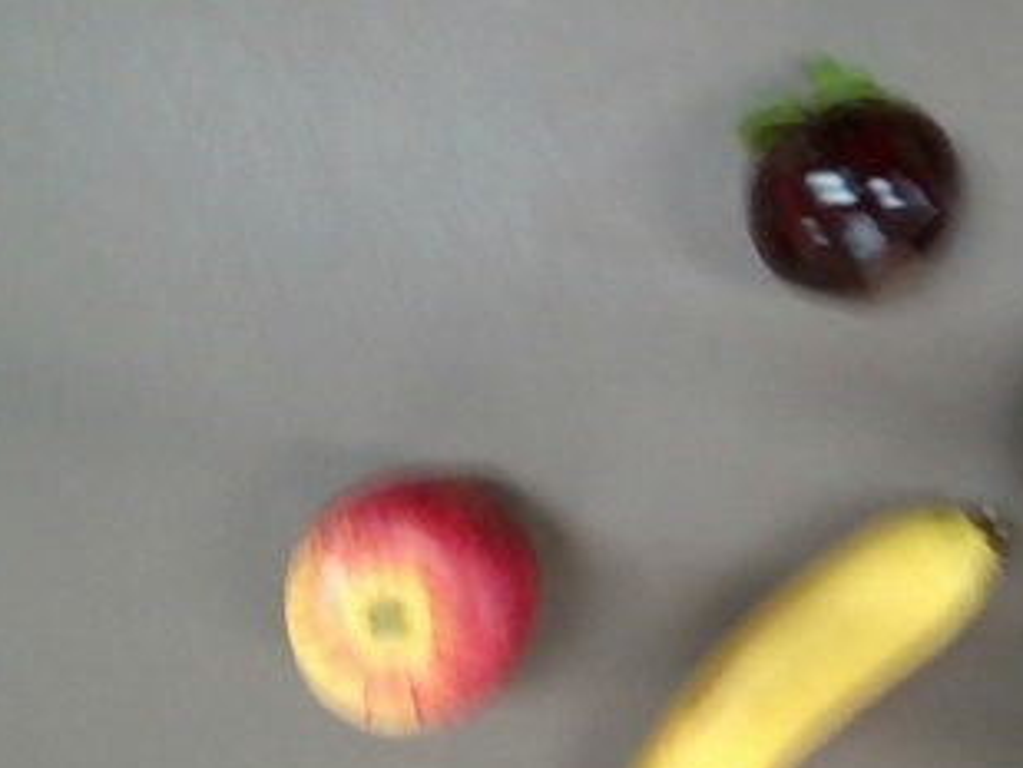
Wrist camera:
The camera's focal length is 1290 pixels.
Operator: Trimming the picture from its right side, which would disappear sooner: the apple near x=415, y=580 or the banana?
Robot: The banana
Operator: Reading across the image the way English is read, which one comes earlier, the apple or the banana?
Robot: The apple
